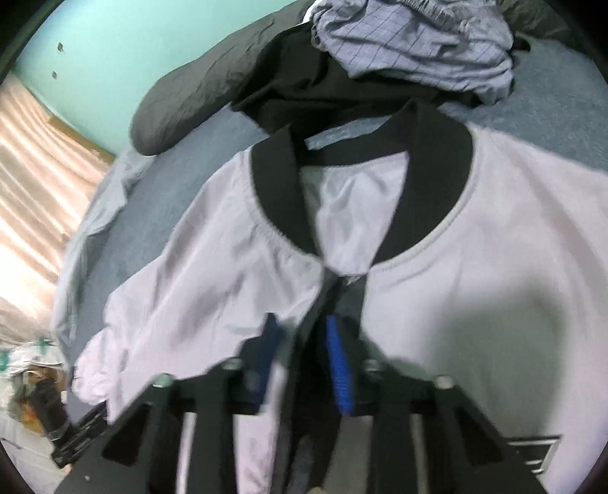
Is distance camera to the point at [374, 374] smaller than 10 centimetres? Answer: yes
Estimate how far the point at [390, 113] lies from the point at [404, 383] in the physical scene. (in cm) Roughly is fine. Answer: Taking depth into account, the point at [404, 383] and the point at [390, 113] are 24 centimetres apart.
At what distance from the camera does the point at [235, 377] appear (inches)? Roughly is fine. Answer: The z-distance from the camera to the point at [235, 377] is 3 inches.
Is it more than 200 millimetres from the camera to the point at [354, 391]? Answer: no
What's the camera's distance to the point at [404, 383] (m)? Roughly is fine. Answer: The point at [404, 383] sits 0.07 metres from the camera.
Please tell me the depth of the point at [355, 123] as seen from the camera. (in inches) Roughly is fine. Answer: Relative to the camera, the point at [355, 123] sits at a depth of 9 inches.
